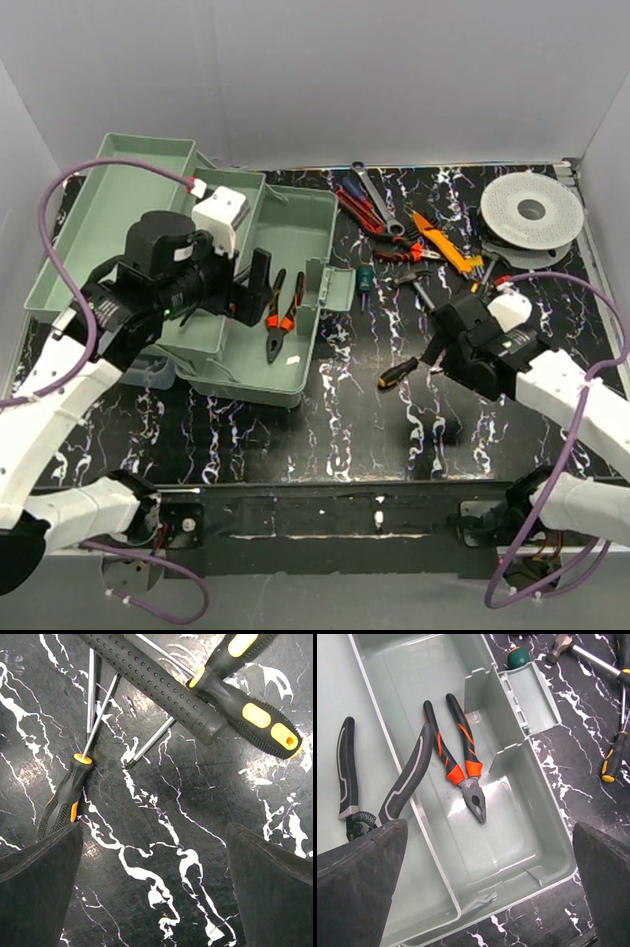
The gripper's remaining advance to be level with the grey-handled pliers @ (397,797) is 3 inches.
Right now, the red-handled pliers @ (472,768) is 10 inches from the gripper tips.
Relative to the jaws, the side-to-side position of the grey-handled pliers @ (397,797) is 3 inches left.
